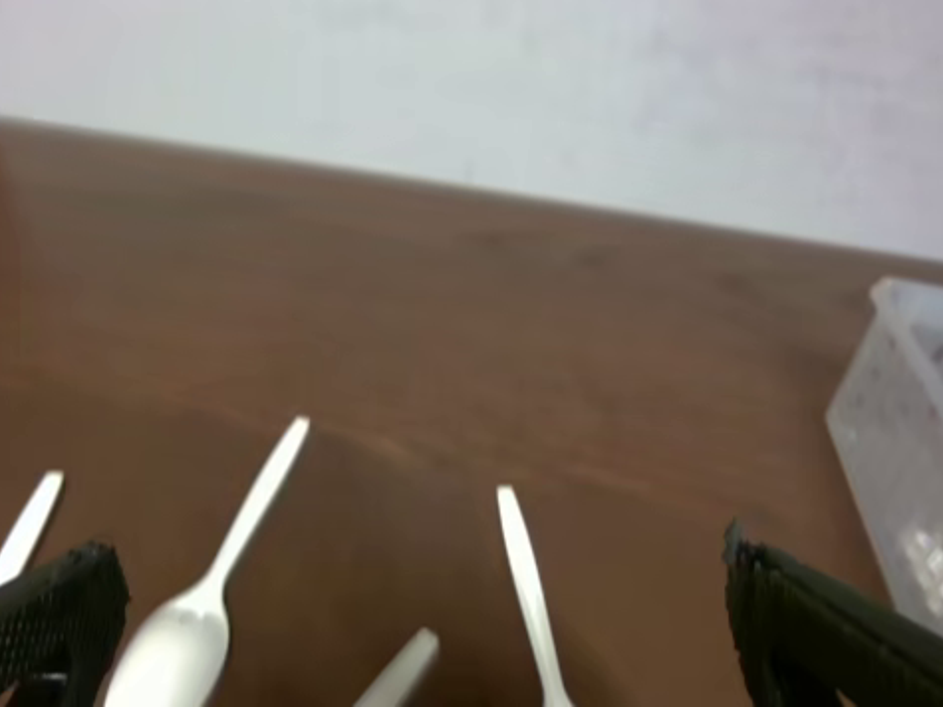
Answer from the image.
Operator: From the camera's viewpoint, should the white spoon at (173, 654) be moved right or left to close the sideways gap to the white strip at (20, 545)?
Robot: left
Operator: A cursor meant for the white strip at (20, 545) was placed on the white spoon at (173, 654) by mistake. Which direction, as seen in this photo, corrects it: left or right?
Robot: left
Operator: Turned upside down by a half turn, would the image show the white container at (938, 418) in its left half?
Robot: yes
